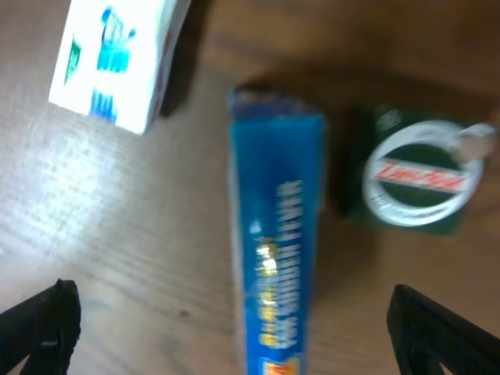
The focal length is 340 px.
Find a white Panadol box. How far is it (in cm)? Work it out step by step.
Pixel: (122, 31)
Edges: (62, 38), (168, 68)
Apparent size = √((168 - 62)² + (68 - 38)²) = 110 px
Physical size ≈ 5.0 cm
Depth = focal length · physical size / apparent size = 340 · 5.0 / 110 = 15.5 cm
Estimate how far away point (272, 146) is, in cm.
9.4
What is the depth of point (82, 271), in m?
0.232
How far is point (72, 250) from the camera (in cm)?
22.7
